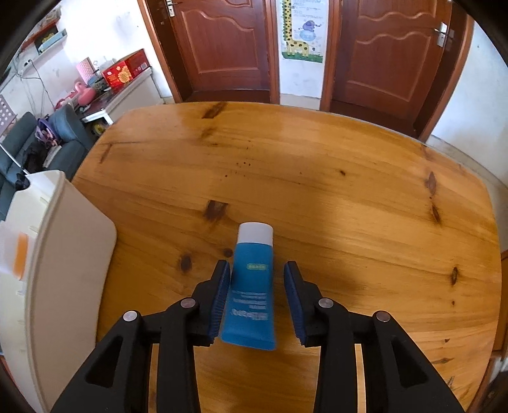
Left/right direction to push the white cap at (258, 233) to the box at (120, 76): left.
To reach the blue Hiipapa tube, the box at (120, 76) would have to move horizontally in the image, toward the right.
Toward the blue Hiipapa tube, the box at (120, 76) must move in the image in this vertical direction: down.
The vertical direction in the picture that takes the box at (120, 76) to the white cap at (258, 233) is down.
